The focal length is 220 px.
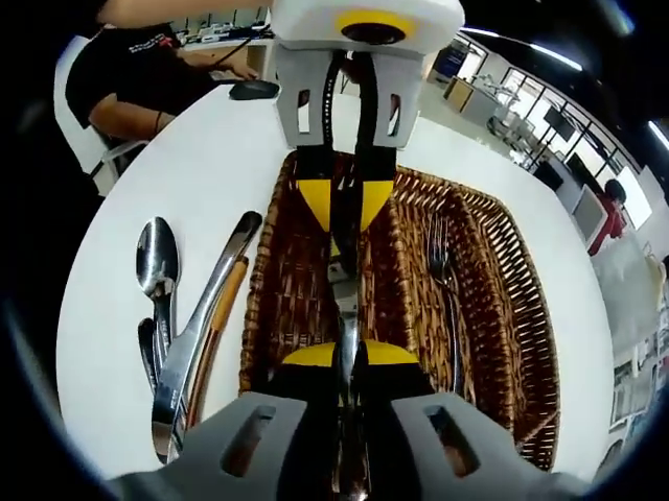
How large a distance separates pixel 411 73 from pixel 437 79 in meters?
6.039

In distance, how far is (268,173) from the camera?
22.1 centimetres

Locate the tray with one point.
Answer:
(502, 303)

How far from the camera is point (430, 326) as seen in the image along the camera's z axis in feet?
0.528

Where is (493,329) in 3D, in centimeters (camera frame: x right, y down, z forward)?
(11.5, 6.7, 13.5)

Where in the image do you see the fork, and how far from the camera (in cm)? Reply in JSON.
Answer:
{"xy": [447, 303], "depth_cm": 17.6}

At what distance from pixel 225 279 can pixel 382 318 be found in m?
0.117

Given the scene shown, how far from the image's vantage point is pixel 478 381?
0.431 feet

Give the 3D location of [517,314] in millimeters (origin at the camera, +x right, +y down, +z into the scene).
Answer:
(188, 78, 178)

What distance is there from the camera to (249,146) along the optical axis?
0.788 feet

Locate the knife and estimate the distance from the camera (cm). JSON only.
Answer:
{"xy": [199, 334], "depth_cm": 11.9}

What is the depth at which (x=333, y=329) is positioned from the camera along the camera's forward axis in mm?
146

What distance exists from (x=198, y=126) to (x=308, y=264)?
28.9 centimetres

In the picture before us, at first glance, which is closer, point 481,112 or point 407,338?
point 407,338

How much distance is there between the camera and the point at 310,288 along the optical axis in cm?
15.9

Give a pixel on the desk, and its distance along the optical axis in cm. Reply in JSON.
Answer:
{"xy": [209, 168], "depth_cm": 20.5}

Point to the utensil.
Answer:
(346, 313)

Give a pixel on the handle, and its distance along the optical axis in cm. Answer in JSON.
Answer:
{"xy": [217, 324], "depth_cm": 12.3}

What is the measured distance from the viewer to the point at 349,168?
0.185 metres

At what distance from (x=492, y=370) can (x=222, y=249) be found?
237mm

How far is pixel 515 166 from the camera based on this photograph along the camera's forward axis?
0.498 meters

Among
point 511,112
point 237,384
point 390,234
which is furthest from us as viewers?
point 511,112
